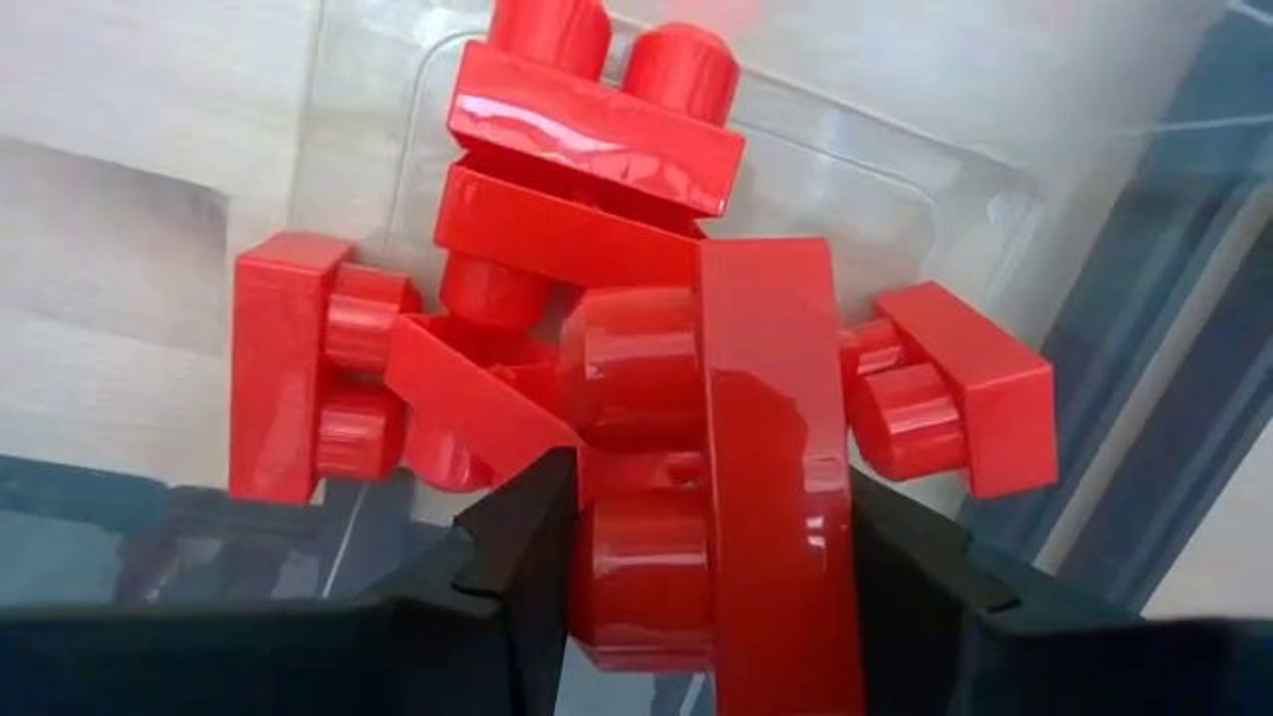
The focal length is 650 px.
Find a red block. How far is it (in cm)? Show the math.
Pixel: (532, 112)
Opposite edges: (456, 89), (732, 180)
Size in pixels = sqrt((732 - 456)^2 + (180 - 89)^2) = 291 px
Actual size ≈ 6.3 cm
Distance = focal length * actual size / size in pixels = 650 * 6.3 / 291 = 14.1 cm
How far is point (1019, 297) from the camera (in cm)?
20.8
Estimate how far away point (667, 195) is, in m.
0.147
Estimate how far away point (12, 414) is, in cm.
18.5
